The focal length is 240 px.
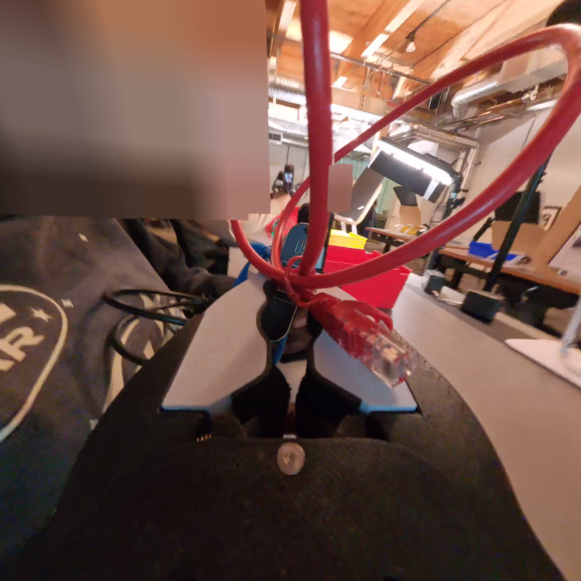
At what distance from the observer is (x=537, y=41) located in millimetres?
90

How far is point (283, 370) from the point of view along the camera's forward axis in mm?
328

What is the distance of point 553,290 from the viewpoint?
1464 mm

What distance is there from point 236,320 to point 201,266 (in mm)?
1037

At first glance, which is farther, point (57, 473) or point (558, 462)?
point (558, 462)

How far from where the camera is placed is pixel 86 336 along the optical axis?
6.77 inches

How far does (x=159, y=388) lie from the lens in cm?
6.7

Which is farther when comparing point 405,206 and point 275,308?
point 405,206

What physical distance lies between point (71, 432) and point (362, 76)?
621.2cm

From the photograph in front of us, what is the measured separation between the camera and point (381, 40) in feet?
10.665

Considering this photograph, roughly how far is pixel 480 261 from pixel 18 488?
7.669ft

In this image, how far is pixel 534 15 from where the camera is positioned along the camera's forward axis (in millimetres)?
2567

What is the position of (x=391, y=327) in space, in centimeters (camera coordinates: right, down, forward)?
(4.1, 1.5, 9.8)

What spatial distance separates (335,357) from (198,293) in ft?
1.186

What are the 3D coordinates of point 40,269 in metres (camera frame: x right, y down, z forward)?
(-0.179, -0.015, 0.174)

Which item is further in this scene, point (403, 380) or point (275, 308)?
point (275, 308)

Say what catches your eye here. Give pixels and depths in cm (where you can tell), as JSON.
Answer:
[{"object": "looping red ethernet cord", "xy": [318, 141]}, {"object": "blue ethernet cord", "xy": [241, 277]}, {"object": "red bin", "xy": [371, 283]}, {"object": "switch", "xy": [280, 317], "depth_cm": 15.3}]

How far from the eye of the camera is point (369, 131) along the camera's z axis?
0.180m
